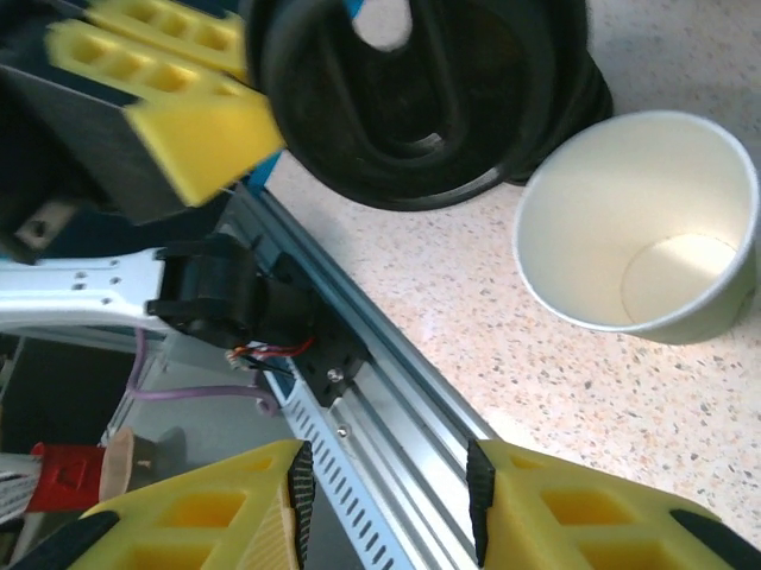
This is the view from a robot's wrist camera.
end effector to the round black lid at (x=416, y=95) axial:
0.06m
end effector line-up move for the round black lid at (x=416, y=95):
right: 0.01m, up: 0.06m
